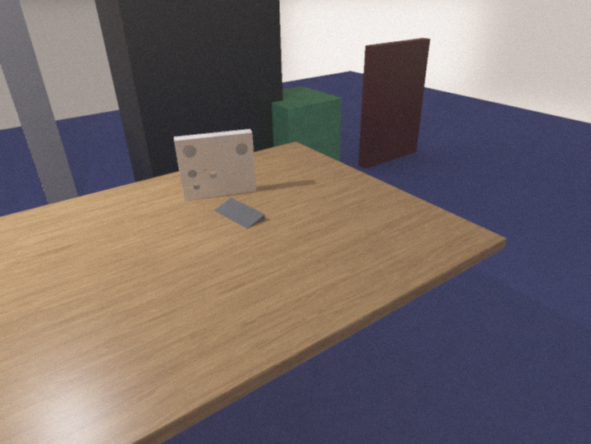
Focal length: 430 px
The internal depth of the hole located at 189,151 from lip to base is 1.7 cm.
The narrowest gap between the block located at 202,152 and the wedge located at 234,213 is 5.2 cm.
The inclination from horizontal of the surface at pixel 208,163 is 90°.
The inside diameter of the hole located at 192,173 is 2.4 cm.
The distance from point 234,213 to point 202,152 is 18.4 cm.
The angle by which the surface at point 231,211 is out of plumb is 74°.
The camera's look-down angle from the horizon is 30°.
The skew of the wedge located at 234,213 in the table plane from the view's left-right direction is 45°.
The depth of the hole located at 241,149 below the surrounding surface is 1.9 cm.
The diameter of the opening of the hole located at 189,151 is 3.5 cm.
